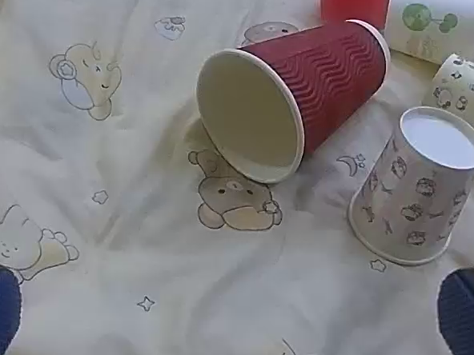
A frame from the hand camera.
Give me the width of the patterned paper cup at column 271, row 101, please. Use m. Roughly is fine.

0.07 meters.

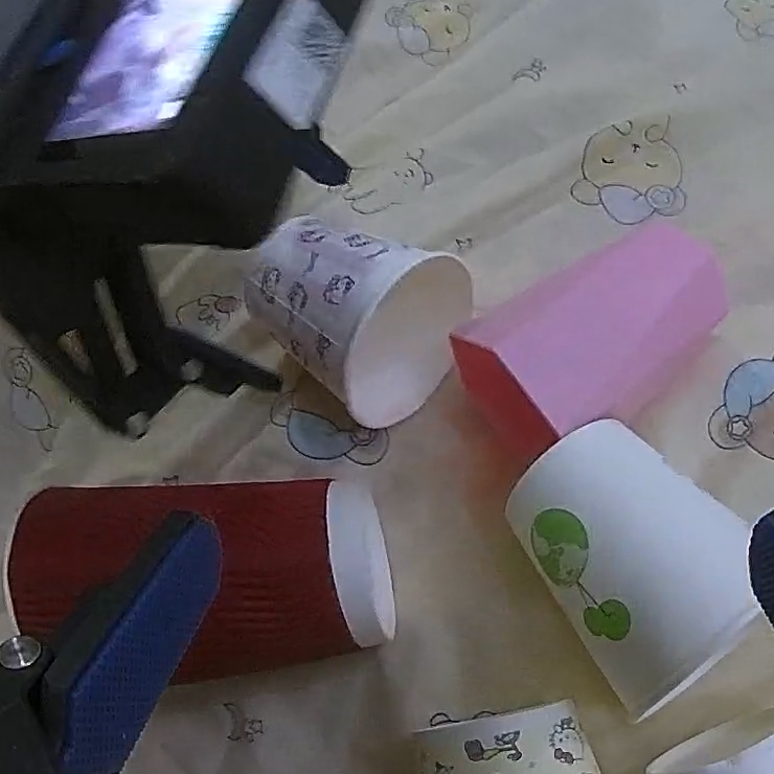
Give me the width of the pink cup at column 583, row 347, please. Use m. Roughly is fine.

0.06 meters.

